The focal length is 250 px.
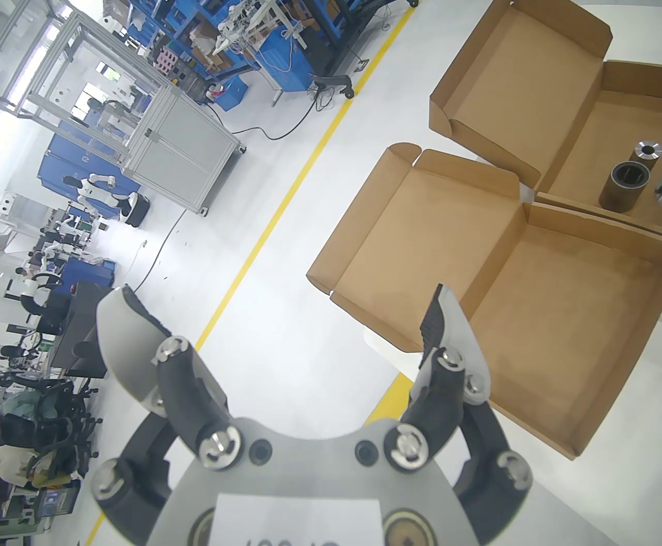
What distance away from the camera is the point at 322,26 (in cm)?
177.8

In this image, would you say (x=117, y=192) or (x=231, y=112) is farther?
(x=117, y=192)

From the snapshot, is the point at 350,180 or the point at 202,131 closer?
the point at 350,180

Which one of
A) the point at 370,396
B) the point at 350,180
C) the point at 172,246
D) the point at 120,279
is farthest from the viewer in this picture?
the point at 120,279

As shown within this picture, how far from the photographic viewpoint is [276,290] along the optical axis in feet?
5.410

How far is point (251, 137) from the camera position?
8.621 ft

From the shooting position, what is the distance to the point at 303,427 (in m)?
1.225

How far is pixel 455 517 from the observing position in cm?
5.1

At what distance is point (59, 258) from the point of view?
4.192m

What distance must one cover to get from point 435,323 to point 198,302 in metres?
2.281

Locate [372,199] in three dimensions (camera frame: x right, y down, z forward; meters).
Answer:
(0.118, -0.150, 0.475)

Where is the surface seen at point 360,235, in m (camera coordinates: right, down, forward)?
(0.097, -0.081, 0.481)

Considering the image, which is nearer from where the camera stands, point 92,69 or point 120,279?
point 92,69

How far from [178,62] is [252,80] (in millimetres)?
894

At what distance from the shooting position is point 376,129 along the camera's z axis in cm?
156.9

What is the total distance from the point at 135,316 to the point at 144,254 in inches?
151.37

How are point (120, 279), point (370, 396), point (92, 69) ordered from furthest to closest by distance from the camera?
point (120, 279) > point (92, 69) > point (370, 396)

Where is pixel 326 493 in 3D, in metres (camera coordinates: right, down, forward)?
(0.004, 0.050, 0.055)

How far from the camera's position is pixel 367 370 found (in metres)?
1.136

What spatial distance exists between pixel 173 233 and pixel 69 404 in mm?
2132

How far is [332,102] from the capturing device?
195.4 centimetres

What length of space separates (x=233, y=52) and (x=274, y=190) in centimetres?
171.2

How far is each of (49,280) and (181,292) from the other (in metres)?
1.642
